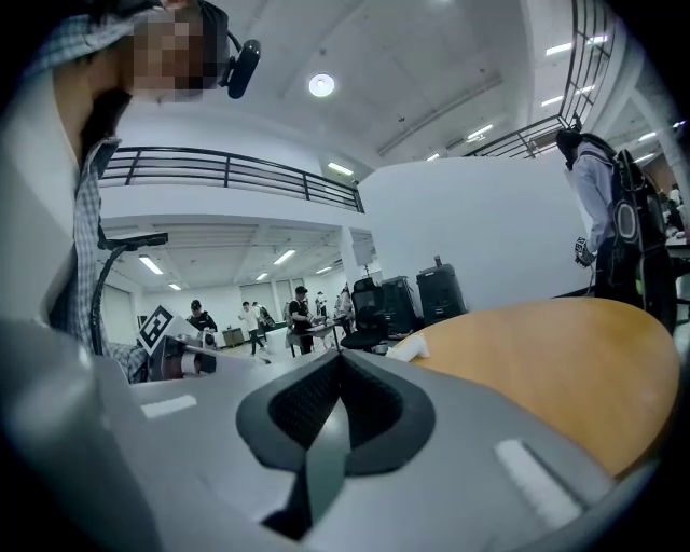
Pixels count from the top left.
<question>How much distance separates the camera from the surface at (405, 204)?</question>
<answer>~271.2 centimetres</answer>
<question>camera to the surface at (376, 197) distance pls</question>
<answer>~310.3 centimetres</answer>
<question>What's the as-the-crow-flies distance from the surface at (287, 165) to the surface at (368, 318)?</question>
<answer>~297.8 centimetres</answer>
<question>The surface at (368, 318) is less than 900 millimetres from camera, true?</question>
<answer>no</answer>
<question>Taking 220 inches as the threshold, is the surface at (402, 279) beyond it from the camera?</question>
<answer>no</answer>
